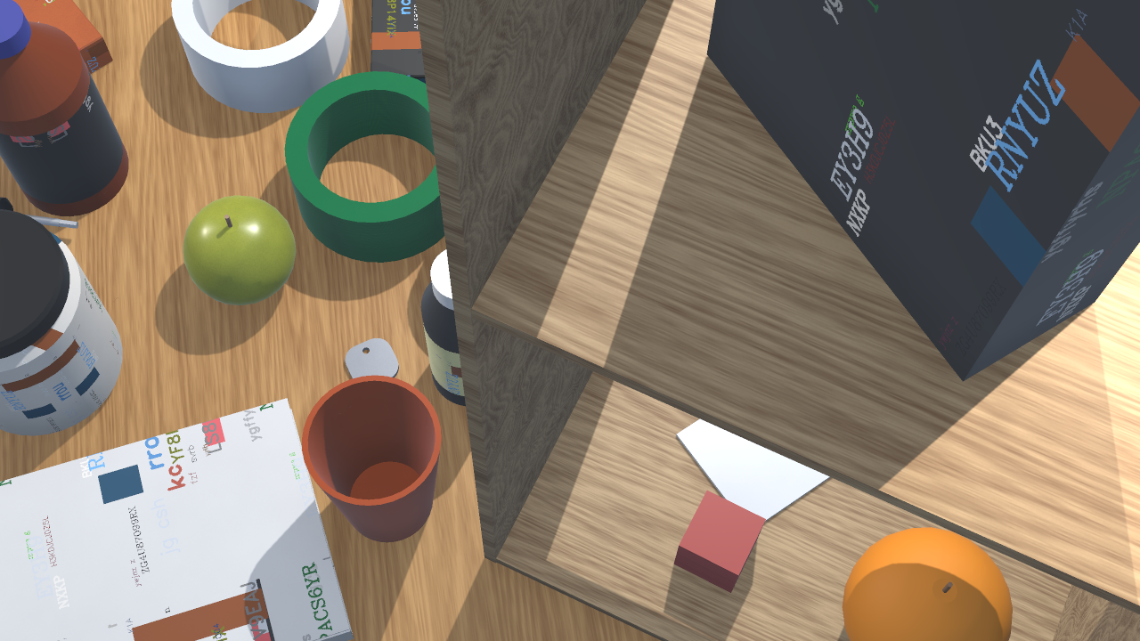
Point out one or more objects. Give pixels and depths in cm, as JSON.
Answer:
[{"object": "key", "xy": [372, 360], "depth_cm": 85.3}]

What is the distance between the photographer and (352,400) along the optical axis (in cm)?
76.0

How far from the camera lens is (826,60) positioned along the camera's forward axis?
0.490 metres

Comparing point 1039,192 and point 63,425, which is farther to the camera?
point 63,425

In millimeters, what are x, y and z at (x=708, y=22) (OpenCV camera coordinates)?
(53, -115, 580)

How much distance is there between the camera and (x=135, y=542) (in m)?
0.790

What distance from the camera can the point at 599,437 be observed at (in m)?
0.830

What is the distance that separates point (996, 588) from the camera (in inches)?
28.64

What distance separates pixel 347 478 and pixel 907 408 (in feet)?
1.254

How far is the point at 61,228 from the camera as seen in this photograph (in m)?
0.889

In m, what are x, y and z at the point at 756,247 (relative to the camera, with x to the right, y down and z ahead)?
(0.067, -0.026, 0.538)

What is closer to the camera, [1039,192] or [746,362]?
[1039,192]

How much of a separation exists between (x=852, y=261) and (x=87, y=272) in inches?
20.17

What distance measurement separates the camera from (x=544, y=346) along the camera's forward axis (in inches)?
20.65

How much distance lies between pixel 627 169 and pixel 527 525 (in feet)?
1.014

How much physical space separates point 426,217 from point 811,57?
0.393m

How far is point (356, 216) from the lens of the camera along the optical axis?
84.1 centimetres

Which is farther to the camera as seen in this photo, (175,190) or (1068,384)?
(175,190)
